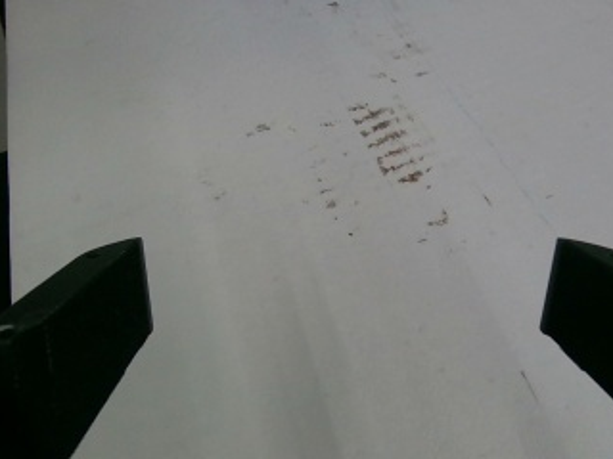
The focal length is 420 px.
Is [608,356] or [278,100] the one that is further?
[278,100]

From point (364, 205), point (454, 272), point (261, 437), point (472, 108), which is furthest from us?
point (472, 108)

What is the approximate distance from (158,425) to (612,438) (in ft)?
0.693

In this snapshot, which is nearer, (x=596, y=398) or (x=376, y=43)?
(x=596, y=398)

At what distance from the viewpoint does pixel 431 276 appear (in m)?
0.230

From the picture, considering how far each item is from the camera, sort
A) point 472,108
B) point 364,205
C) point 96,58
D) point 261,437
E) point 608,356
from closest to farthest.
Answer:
1. point 608,356
2. point 261,437
3. point 364,205
4. point 472,108
5. point 96,58

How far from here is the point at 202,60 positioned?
0.312 m

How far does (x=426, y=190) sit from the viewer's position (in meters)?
0.256

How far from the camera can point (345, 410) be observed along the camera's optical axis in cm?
19.8

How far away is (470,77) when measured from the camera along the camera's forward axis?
303mm

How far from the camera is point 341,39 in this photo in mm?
323

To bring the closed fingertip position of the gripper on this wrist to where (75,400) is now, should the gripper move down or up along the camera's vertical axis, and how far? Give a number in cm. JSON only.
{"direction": "down", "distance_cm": 2.3}

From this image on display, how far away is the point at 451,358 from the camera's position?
0.209m

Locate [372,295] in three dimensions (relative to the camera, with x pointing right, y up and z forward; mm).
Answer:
(36, -36, 225)

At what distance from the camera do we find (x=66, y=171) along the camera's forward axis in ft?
0.867

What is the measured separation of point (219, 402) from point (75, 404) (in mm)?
141

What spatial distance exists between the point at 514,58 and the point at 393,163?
143 millimetres

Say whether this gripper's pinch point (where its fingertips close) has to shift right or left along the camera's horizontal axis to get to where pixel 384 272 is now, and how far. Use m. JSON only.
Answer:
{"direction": "right", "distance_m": 0.034}

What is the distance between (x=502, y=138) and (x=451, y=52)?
3.42 inches

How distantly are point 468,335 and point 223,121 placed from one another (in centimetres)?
20.2

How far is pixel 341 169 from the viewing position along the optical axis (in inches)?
10.39

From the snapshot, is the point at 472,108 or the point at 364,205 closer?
the point at 364,205

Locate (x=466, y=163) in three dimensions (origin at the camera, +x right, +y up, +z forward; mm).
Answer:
(103, 42, 266)

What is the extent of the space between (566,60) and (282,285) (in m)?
0.276

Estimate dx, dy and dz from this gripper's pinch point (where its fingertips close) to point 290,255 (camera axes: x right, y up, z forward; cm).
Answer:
(-1.8, -0.8, 12.4)

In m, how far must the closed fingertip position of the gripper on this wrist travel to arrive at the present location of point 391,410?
0.121

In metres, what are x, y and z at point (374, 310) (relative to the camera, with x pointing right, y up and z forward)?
(0.036, -0.043, 0.221)
